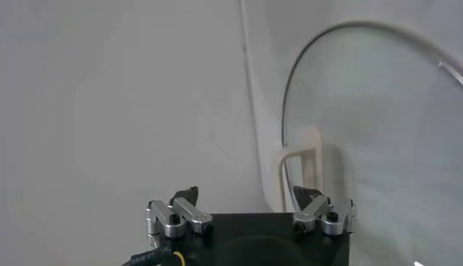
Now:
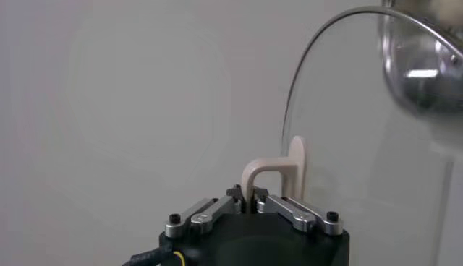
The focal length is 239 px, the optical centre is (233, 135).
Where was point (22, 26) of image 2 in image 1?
out of view
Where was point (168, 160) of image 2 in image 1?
out of view
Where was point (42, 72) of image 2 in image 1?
out of view
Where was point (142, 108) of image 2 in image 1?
out of view
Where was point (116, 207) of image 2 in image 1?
out of view
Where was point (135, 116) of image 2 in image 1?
out of view
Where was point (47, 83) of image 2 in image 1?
out of view
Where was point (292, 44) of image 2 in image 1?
out of view
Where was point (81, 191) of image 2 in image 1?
out of view
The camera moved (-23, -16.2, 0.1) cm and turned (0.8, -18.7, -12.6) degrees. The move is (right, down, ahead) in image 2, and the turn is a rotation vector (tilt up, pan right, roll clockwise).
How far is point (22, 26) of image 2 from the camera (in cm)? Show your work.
Same point in image 1: out of view, so can't triangulate
Depth by eye ≈ 65.3 cm
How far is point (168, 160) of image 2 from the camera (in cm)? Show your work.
Same point in image 1: out of view, so can't triangulate
Depth by eye ≈ 60.6 cm
